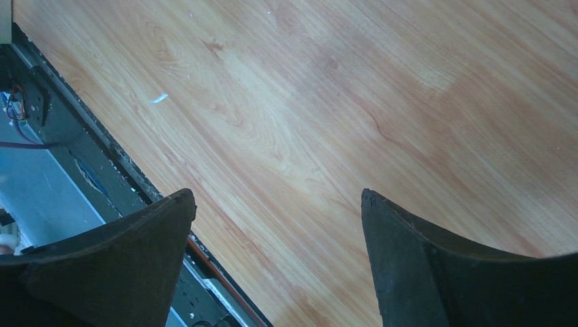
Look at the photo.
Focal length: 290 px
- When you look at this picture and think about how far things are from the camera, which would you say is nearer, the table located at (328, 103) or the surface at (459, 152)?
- the surface at (459, 152)
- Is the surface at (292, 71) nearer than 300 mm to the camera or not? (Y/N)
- Y
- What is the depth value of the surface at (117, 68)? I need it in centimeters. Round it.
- 34 cm
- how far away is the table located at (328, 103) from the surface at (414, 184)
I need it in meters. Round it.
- 0.08 m
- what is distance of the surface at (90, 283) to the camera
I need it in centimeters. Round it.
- 7 cm
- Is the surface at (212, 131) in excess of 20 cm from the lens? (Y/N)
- Y
